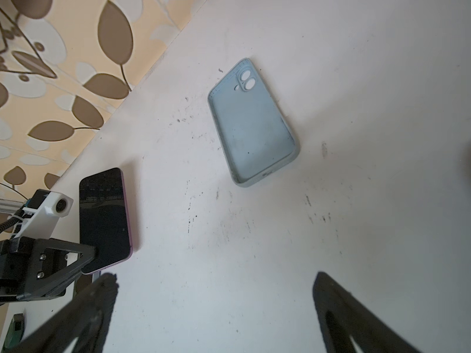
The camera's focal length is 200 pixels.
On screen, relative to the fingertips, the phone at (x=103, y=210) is higher.
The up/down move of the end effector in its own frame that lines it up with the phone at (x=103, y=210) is 11 centimeters down.
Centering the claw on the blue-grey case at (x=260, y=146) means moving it 5 centimeters right and 1 centimeter up.
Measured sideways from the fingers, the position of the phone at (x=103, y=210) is 17 centimeters left.
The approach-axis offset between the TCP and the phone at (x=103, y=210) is 20 centimeters.
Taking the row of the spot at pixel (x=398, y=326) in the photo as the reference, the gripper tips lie above it.
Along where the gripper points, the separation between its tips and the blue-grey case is 14 centimeters.
